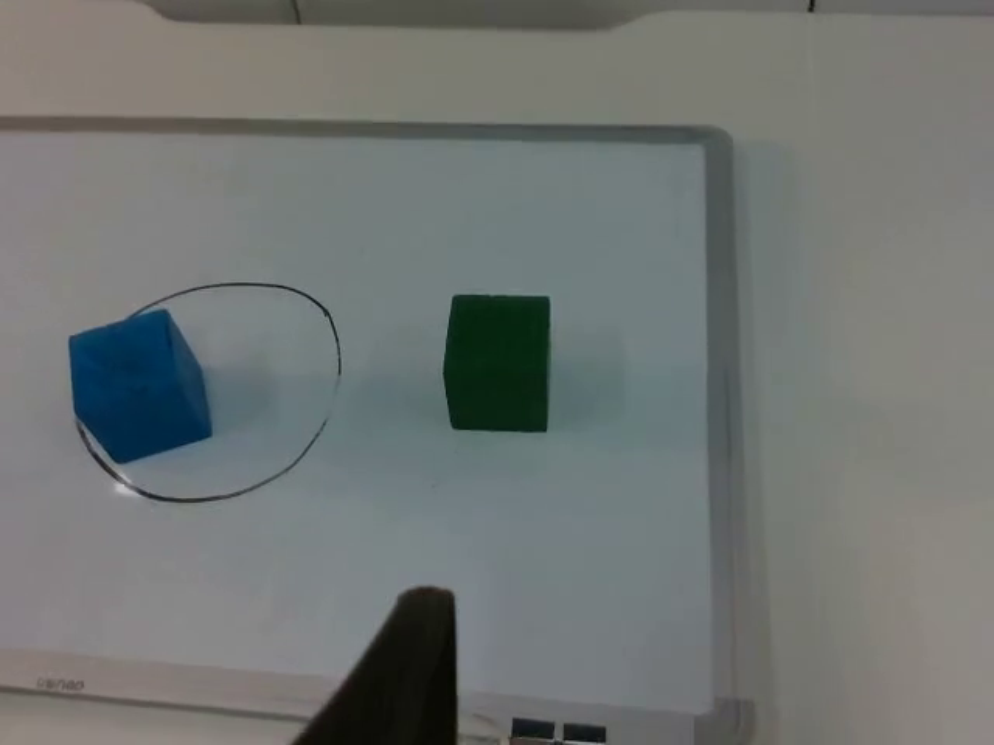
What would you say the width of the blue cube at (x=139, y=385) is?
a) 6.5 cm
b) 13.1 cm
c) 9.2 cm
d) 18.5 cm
a
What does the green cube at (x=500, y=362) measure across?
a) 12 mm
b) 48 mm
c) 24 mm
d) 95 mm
b
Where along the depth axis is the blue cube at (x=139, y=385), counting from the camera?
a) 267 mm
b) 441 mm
b
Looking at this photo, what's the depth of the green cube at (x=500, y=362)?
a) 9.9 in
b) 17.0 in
b
